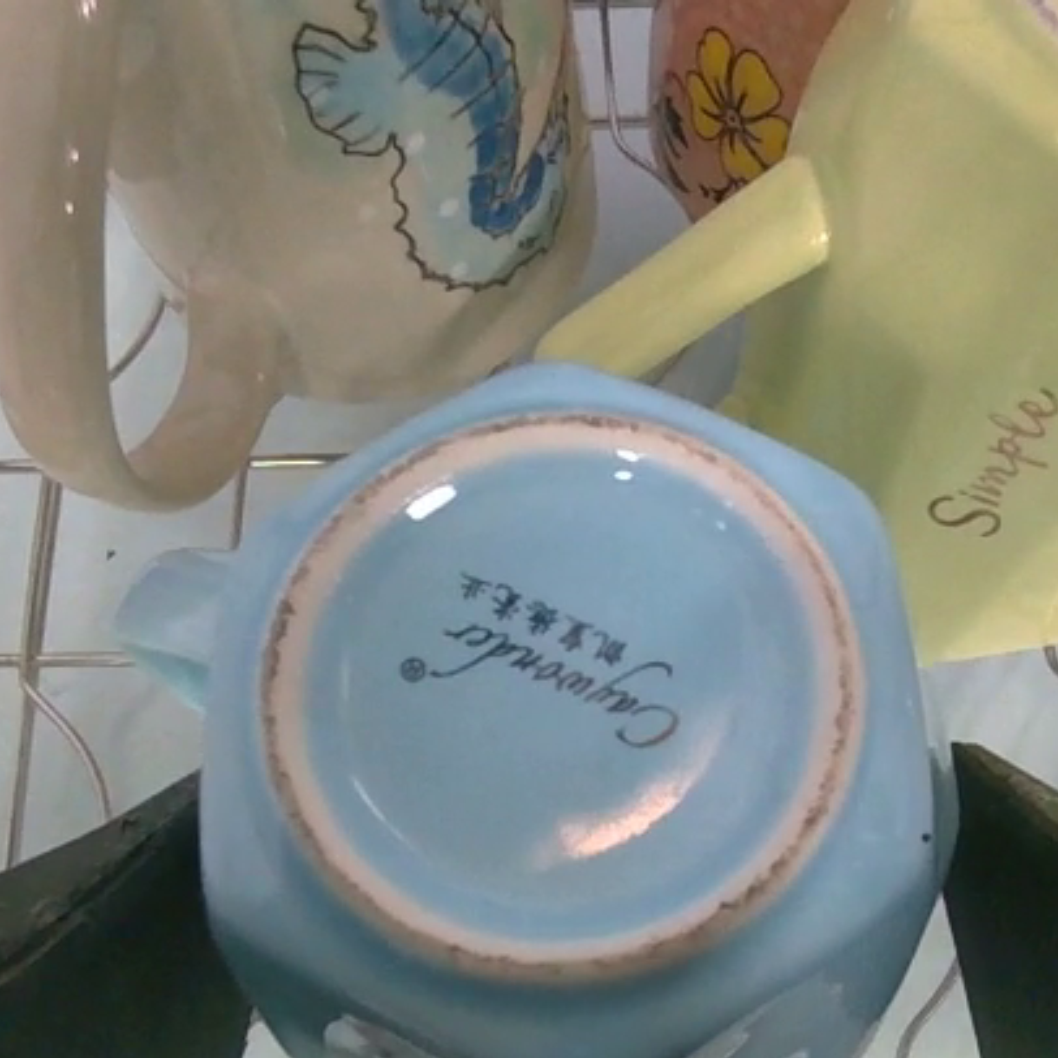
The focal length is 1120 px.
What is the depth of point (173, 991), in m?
0.105
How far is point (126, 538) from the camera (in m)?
0.217
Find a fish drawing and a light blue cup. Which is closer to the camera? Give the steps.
Fish drawing: at (410, 89), depth ≈ 15.8 cm
Light blue cup: at (577, 796), depth ≈ 9.1 cm
Comparison: 9.1 < 15.8
Closer: light blue cup
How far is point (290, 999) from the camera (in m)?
0.093
